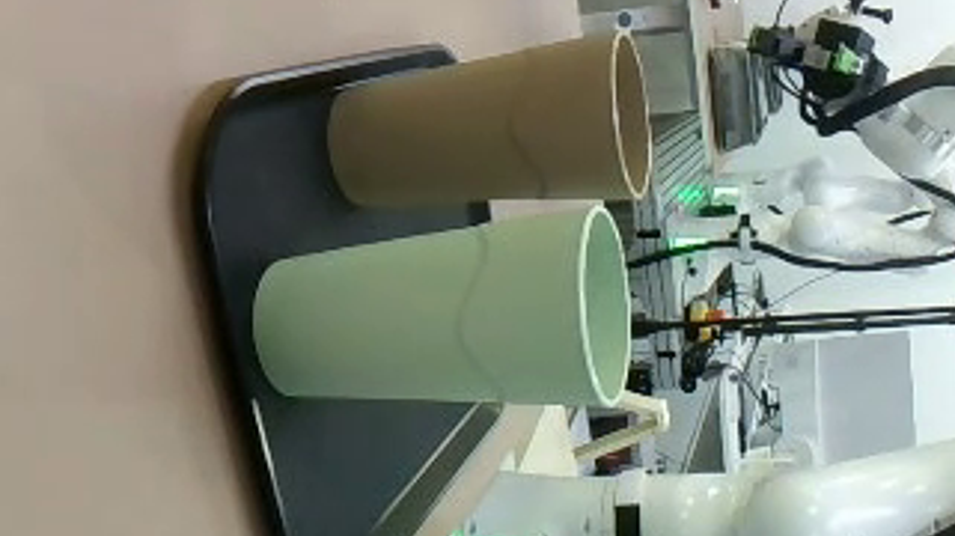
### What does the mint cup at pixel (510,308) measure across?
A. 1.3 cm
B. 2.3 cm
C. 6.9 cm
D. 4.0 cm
C.

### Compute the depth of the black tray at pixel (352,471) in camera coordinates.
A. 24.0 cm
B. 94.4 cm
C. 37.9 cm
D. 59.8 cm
D.

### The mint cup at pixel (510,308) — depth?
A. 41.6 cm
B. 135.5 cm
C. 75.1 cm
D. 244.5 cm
A.

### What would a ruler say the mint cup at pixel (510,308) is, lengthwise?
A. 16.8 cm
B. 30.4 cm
A.

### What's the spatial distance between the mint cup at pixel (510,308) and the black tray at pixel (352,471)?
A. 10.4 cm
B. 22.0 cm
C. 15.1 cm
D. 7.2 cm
B.

